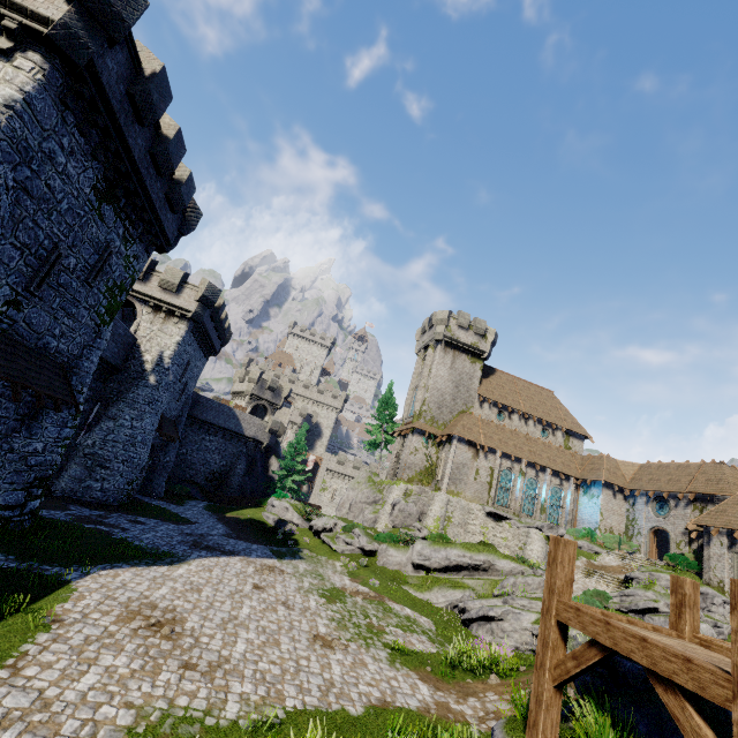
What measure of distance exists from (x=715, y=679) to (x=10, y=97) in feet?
59.2

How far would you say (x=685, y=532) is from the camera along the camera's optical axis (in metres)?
30.8

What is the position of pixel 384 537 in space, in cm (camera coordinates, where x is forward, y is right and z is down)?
(2803, 118, 1283)

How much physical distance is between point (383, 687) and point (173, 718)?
19.3 feet

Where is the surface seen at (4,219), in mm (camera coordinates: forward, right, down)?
(10203, -10092, -4129)

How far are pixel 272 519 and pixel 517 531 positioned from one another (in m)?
21.7

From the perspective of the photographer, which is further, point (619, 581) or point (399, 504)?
point (399, 504)

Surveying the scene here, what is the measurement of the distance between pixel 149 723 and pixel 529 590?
19554 mm

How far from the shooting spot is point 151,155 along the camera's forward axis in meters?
15.0

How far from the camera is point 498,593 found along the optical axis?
66.6 feet

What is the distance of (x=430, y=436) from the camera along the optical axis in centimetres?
3950

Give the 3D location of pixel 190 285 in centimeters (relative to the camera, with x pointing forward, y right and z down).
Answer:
(2912, -1406, -660)

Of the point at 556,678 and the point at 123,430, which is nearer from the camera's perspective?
the point at 556,678

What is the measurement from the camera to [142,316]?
27984mm

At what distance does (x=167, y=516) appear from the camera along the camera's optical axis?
84.9 feet

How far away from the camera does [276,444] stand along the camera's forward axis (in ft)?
168

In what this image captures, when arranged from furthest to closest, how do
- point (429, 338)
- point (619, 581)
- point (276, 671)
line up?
point (429, 338), point (619, 581), point (276, 671)

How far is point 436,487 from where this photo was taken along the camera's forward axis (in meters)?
36.7

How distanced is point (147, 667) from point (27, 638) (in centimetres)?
250

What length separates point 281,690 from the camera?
28.4 feet

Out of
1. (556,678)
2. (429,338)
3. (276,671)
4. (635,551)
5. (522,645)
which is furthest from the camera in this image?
(429,338)

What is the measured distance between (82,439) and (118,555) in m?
13.4

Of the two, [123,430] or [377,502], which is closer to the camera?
[123,430]
